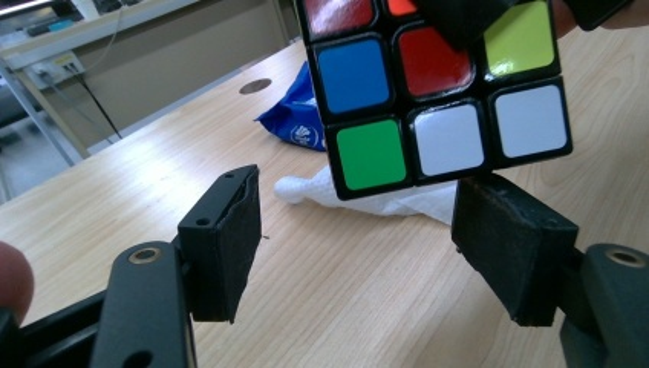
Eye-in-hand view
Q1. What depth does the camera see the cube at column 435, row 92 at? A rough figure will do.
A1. Roughly 9 centimeters.

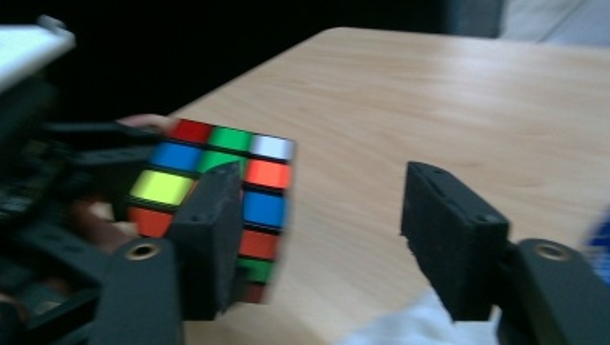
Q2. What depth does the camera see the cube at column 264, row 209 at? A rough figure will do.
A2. Roughly 14 centimeters.

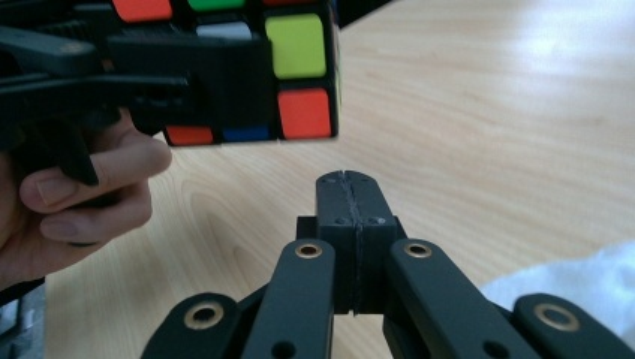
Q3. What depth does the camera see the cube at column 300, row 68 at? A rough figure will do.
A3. Roughly 8 centimeters.

